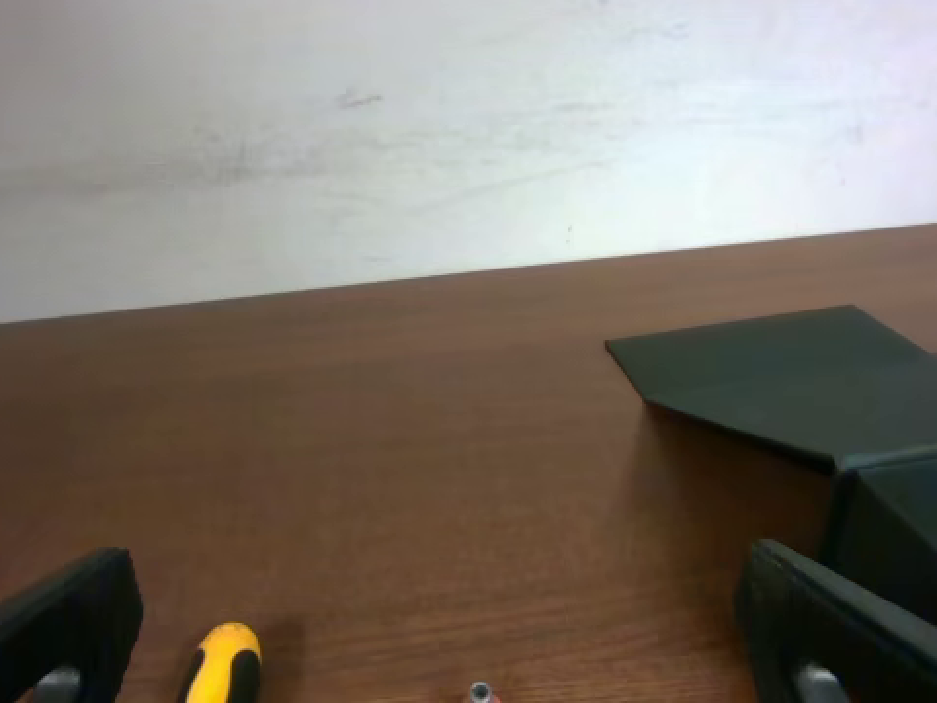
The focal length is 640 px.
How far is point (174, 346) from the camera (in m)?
0.55
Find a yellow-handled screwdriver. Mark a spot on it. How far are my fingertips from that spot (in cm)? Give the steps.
Where the fingertips would meet: pixel (435, 577), depth: about 9.5 cm
Yellow-handled screwdriver: pixel (215, 670), depth: about 23.8 cm
Forward = object depth - fingertip depth = 23.8 - 9.5 = 14.3 cm
Right of the fingertips: about -8.4 cm
Down from the fingertips: about 8.6 cm
Straight-line distance = sqrt(forward^2 + right^2 + down^2) = sqrt(14.3^2 + (-8.4)^2 + 8.6^2) = 18.7 cm
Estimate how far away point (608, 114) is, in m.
0.57
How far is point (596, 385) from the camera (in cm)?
44.1
